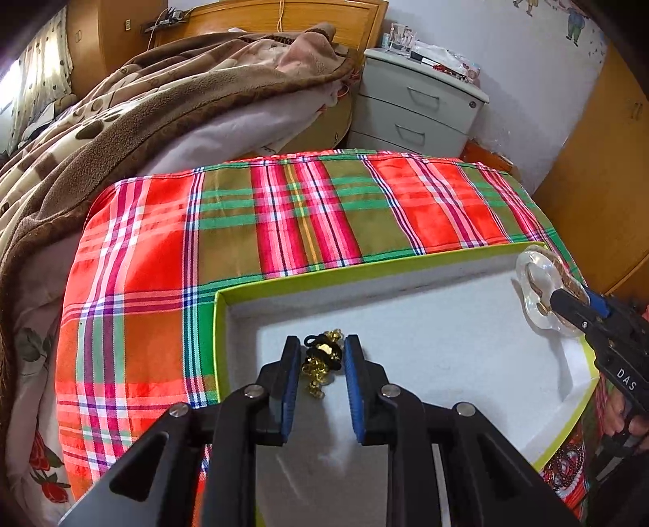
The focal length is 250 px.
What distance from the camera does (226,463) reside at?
0.140 feet

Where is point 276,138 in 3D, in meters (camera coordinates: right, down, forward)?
(-0.087, -0.271, 0.424)

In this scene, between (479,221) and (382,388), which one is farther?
(479,221)

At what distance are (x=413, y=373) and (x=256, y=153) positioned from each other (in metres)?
0.434

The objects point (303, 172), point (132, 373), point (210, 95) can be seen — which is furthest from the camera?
point (210, 95)

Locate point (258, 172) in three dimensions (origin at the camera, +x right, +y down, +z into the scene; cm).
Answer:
(-5.5, -9.4, 20.2)

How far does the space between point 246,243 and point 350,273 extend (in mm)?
77

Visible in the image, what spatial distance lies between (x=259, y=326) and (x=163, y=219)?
0.367 ft

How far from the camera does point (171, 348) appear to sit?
11.8cm

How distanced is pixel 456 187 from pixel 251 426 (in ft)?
0.912

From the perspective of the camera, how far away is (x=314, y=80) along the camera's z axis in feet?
1.321

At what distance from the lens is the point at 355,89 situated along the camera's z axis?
24.68 inches

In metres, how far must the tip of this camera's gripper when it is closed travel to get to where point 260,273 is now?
0.057

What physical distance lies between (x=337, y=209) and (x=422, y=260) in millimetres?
79

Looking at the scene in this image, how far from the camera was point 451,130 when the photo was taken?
61.3 cm

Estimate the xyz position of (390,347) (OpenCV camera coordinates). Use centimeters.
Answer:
(3.9, 3.9, 13.4)

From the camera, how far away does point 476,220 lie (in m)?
0.212

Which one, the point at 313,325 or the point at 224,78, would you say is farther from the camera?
the point at 224,78

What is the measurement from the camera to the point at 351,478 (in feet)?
0.310

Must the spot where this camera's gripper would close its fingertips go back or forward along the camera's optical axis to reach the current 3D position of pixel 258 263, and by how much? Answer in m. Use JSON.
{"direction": "forward", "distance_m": 0.025}

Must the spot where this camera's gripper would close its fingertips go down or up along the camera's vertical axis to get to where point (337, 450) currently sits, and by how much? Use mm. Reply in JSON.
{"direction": "down", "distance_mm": 50}

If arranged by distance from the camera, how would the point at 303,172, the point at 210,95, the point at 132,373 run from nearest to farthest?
the point at 132,373 → the point at 303,172 → the point at 210,95

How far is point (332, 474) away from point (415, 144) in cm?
87.1

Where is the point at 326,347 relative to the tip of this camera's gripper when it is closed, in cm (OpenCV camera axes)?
(0.3, -0.1, -1.1)

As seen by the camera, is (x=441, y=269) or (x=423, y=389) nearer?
(x=423, y=389)

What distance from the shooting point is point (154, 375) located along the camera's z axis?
0.352 feet

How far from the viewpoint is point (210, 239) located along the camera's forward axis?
15.6 centimetres
